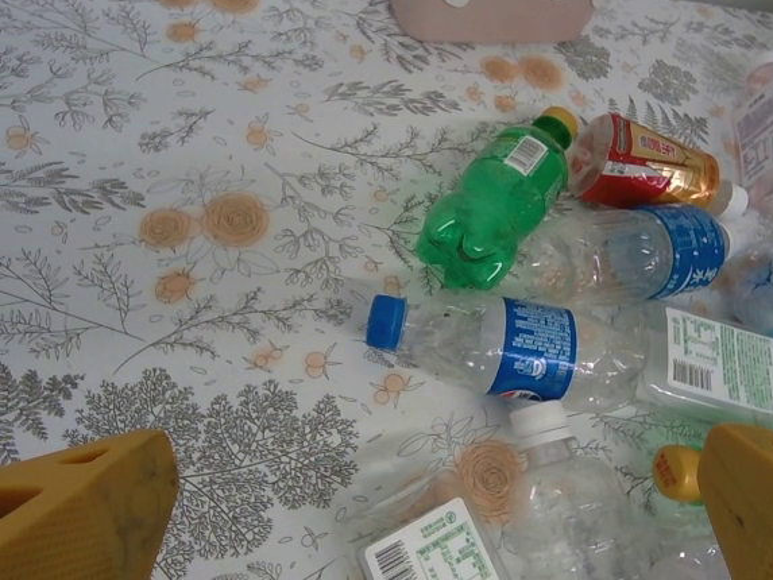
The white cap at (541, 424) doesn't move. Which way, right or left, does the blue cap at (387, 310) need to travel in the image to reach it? Right.
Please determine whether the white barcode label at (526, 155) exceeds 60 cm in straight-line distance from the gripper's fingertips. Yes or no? No.
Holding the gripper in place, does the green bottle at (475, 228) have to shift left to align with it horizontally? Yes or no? Yes.
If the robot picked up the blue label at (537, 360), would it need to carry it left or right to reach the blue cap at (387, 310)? Left.
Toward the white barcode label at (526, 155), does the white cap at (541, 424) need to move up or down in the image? Up.
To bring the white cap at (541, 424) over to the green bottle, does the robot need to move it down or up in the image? Up.
